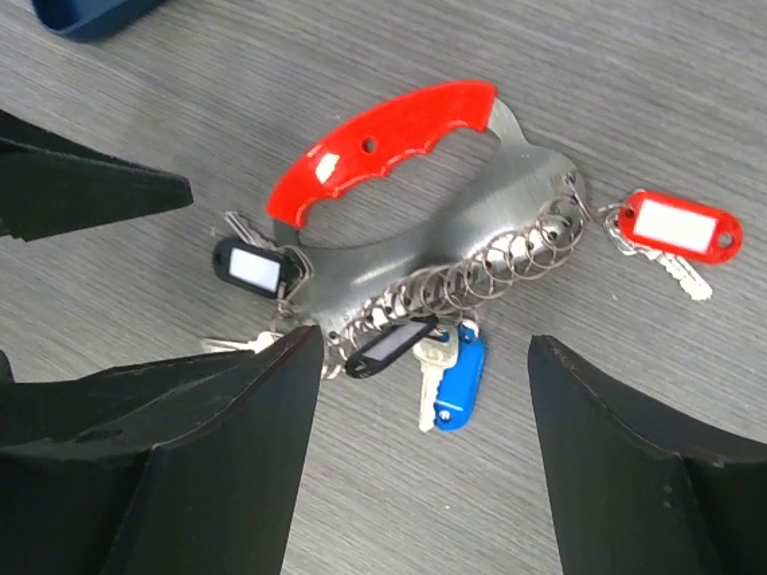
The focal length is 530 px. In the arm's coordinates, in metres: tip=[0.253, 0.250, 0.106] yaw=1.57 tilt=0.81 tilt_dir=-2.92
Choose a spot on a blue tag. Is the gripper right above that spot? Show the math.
Blue tag: pixel (458, 376)
Spot straight below the gripper: (471, 307)
Error right in the image ≈ -0.005 m
Error up in the image ≈ -0.031 m
Image right, in the arm's axes = (cos(yaw), sin(yaw)) = (cos(1.57), sin(1.57)) = (0.001, 1.000)
Image up, in the arm's axes = (-sin(yaw), cos(yaw)) = (-1.000, 0.001)
Move = error right × image right + error up × image up = -0.005 × (0.001, 1.000) + (-0.031) × (-1.000, 0.001) = (0.031, -0.005) m
Target = tip + move = (0.253, 0.250) + (0.031, -0.005) = (0.284, 0.245) m
Length of the move = √(0.031² + (-0.005)²) = 0.031 m
Lined up (within 0.02 m)? 0.031 ≥ 0.02, so no
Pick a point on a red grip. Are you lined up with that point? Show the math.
Red grip: pixel (383, 137)
Spot straight below the gripper: (471, 307)
Error right in the image ≈ -0.038 m
Error up in the image ≈ 0.074 m
Image right, in the arm's axes = (cos(yaw), sin(yaw)) = (cos(1.57), sin(1.57)) = (0.001, 1.000)
Image up, in the arm's axes = (-sin(yaw), cos(yaw)) = (-1.000, 0.001)
Move = error right × image right + error up × image up = -0.038 × (0.001, 1.000) + 0.074 × (-1.000, 0.001) = (-0.074, -0.038) m
Target = tip + move = (0.253, 0.250) + (-0.074, -0.038) = (0.179, 0.212) m
Length of the move = √((-0.074)² + (-0.038)²) = 0.083 m
Lined up (within 0.02 m)? 0.083 ≥ 0.02, so no
